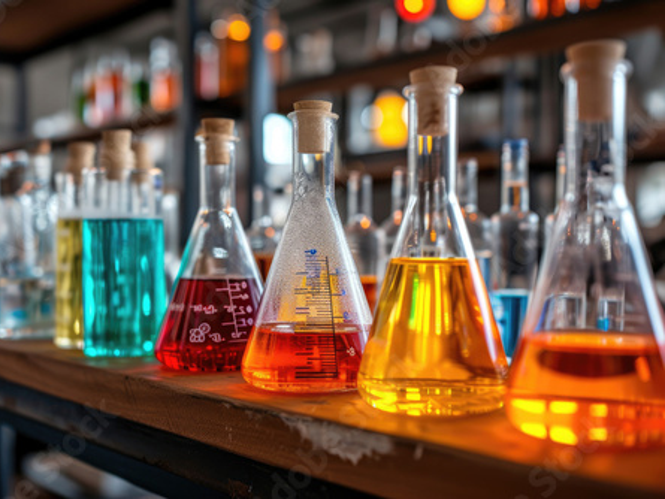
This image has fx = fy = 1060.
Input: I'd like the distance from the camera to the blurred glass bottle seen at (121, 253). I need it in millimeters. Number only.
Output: 782
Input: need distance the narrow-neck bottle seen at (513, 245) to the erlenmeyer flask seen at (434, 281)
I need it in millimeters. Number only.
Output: 230
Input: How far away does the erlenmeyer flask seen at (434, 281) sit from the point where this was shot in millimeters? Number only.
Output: 599
